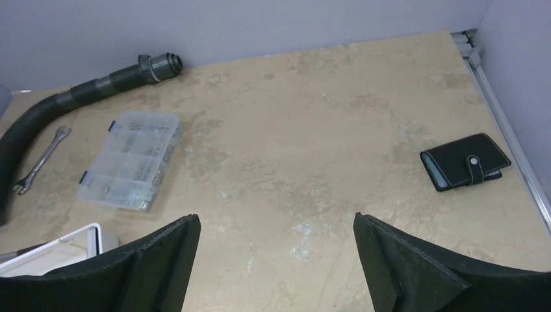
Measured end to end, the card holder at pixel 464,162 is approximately 4.6 inches.
